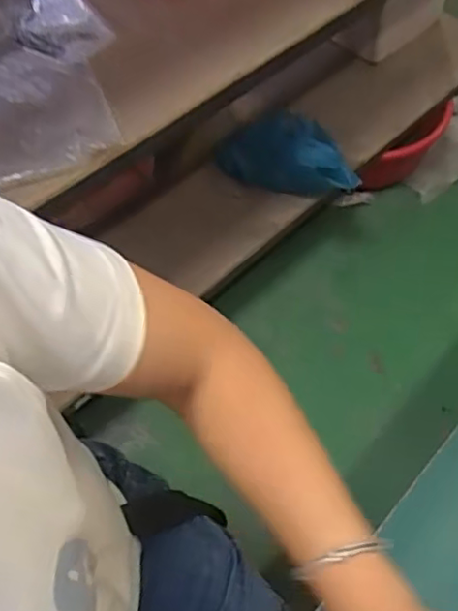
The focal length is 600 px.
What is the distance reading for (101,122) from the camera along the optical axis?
801 mm

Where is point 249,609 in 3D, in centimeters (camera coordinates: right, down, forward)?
(1.9, 27.0, 51.2)

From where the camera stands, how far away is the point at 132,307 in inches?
12.88

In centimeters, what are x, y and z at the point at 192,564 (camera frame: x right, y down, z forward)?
(-2.9, 22.1, 50.3)

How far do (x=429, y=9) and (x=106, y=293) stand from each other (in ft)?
4.590

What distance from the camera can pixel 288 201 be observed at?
126.4cm

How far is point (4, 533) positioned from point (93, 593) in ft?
0.216

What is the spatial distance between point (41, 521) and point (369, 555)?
195mm

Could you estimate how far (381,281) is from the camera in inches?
54.23

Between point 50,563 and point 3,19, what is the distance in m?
0.889

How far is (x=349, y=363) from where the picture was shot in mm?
1291

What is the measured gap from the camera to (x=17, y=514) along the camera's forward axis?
0.247 m

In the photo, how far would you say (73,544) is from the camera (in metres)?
0.272

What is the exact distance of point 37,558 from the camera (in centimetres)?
25.1

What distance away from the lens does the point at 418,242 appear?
1.424 metres

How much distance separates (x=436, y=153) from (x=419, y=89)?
0.847 ft

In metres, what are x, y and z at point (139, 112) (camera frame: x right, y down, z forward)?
(-0.128, -0.294, 1.031)
